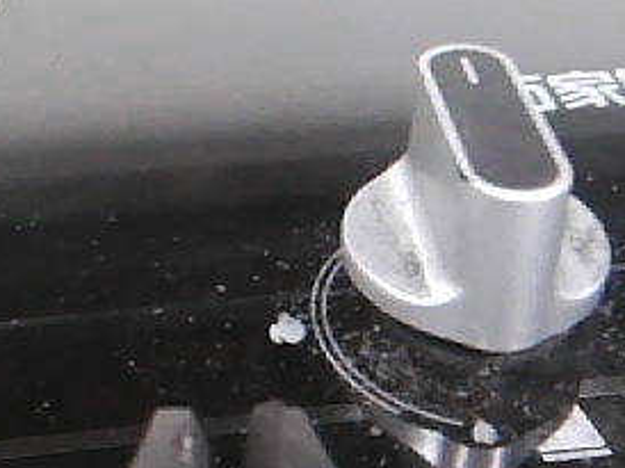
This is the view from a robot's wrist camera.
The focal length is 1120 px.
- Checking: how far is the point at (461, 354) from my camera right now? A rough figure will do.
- 0.19 m
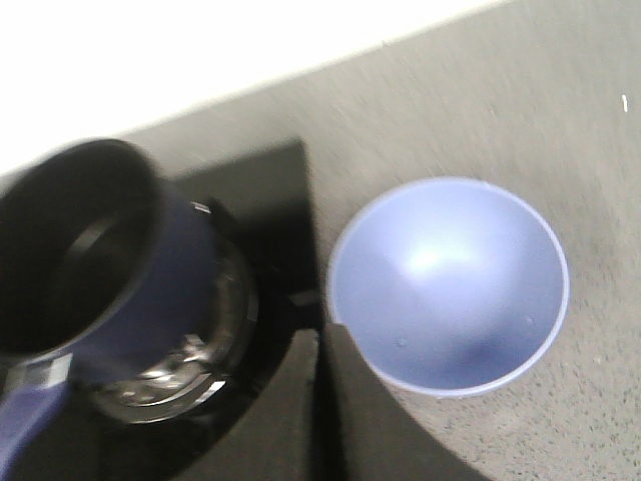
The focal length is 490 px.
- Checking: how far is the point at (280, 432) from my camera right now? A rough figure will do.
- 0.07 m
